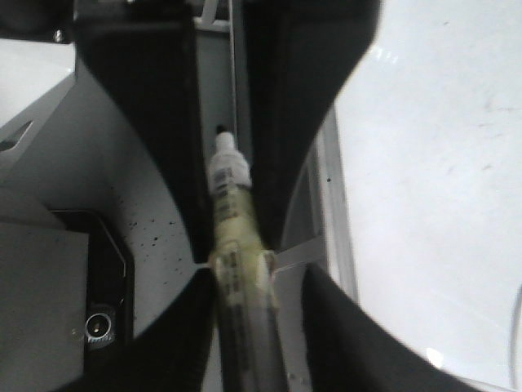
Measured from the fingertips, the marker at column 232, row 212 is 0.027 m away.
